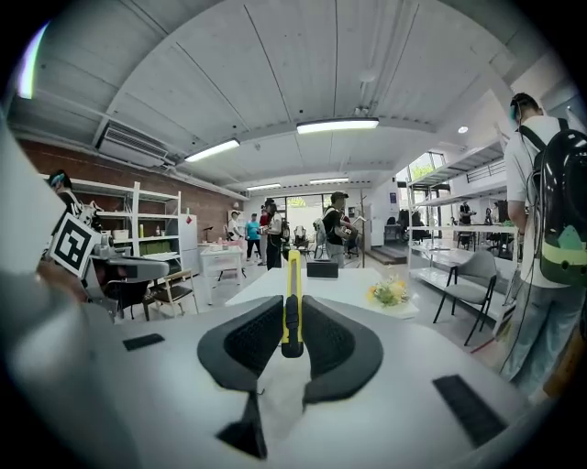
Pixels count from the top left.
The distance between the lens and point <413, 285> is 76.8 inches.
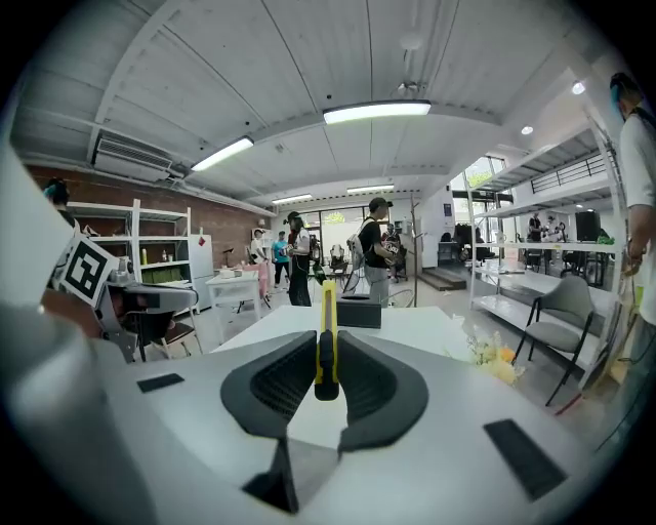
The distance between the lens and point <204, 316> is 86.8 inches.
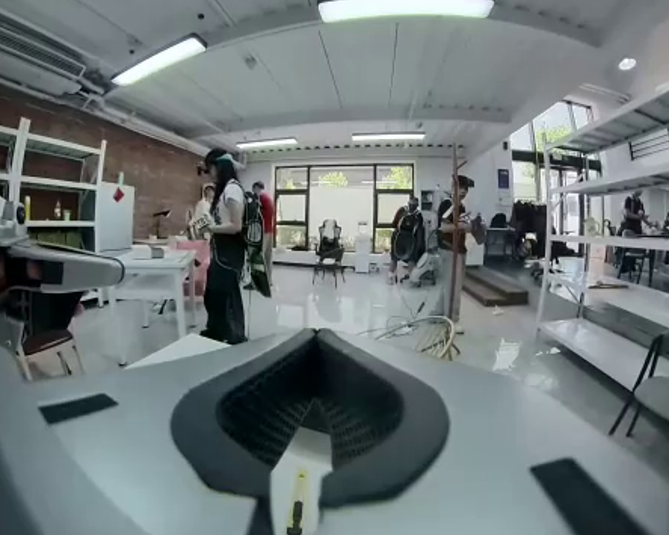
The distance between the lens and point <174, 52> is 41.9 inches.
